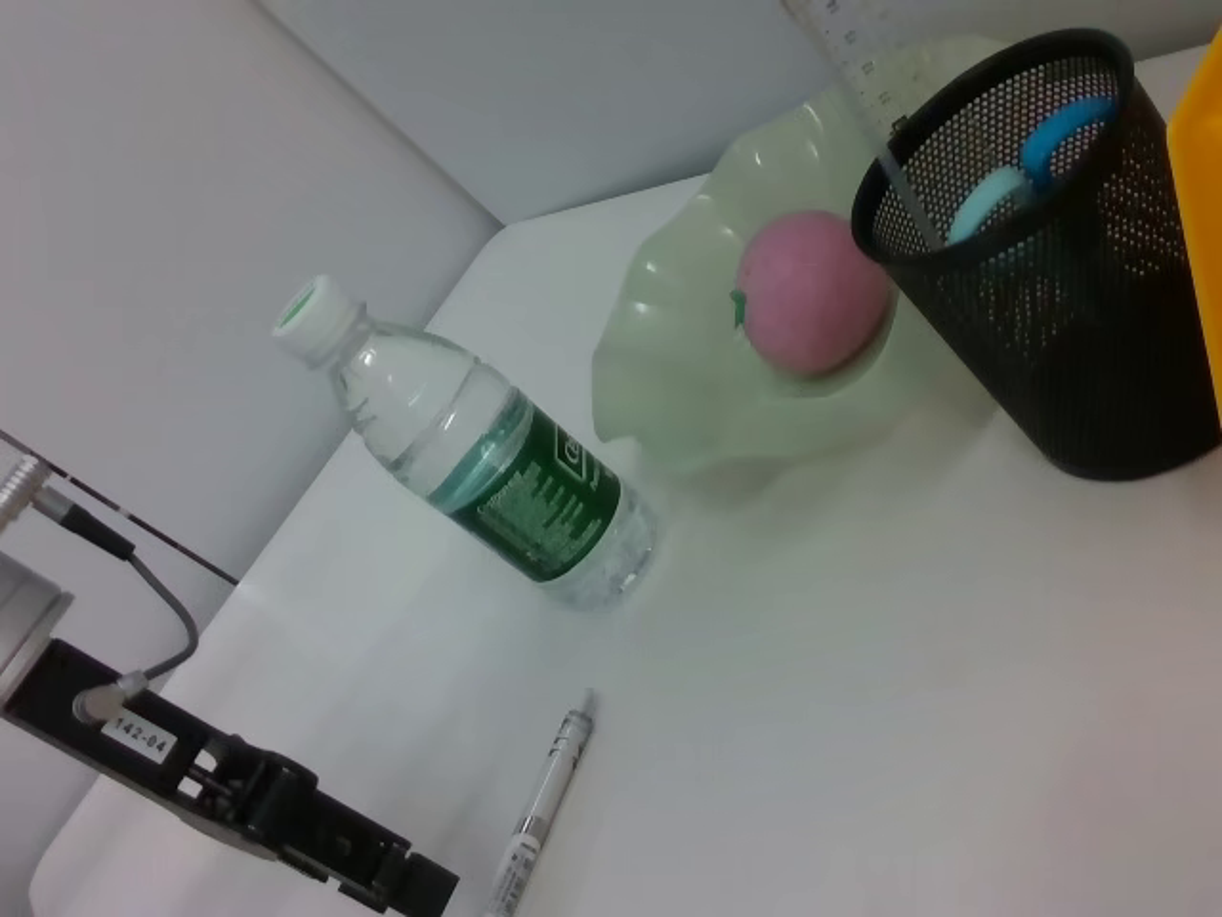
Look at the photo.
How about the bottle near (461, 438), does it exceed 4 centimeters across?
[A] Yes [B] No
A

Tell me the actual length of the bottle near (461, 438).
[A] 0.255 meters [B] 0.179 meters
B

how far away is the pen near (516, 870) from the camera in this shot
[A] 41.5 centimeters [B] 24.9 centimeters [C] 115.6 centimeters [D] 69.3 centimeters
A

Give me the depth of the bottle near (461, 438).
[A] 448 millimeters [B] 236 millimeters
A

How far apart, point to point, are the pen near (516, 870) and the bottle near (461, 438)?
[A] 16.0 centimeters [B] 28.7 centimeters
A

